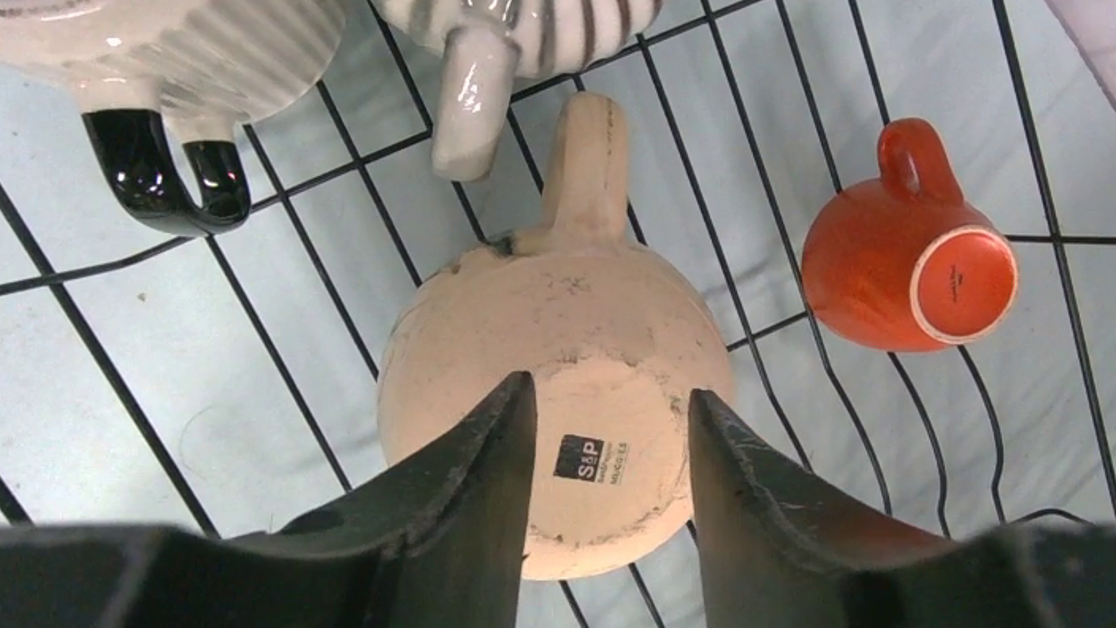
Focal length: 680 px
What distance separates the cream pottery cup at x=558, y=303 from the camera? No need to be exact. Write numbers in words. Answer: Six inches.
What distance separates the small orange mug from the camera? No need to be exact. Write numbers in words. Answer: Eight inches.
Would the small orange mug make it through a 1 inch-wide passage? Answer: No.
